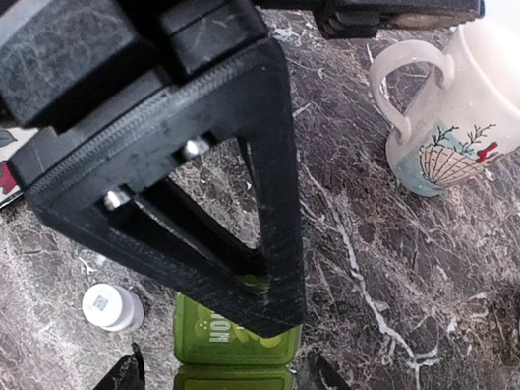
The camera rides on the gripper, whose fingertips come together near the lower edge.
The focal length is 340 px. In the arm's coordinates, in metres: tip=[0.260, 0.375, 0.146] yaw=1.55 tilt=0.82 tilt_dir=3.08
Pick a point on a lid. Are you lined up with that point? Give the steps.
Lid: at (207, 338)
Where the gripper would land, going straight down: (220, 369)
Offset right in the image ≈ -0.004 m
Offset up in the image ≈ 0.010 m
Image right, in the arm's axes = (cos(yaw), sin(yaw)) = (cos(1.55), sin(1.55)) = (0.021, 1.000)
Image up, in the arm's axes = (-sin(yaw), cos(yaw)) = (-1.000, 0.021)
Move = offset right × image right + offset up × image up = -0.004 × (0.021, 1.000) + 0.010 × (-1.000, 0.021) = (-0.010, -0.004) m
Target = tip + move = (0.260, 0.375) + (-0.010, -0.004) = (0.250, 0.371) m
Length of the move = √((-0.010)² + (-0.004)²) = 0.011 m
Lined up (within 0.02 m)? 0.011 < 0.02, so yes
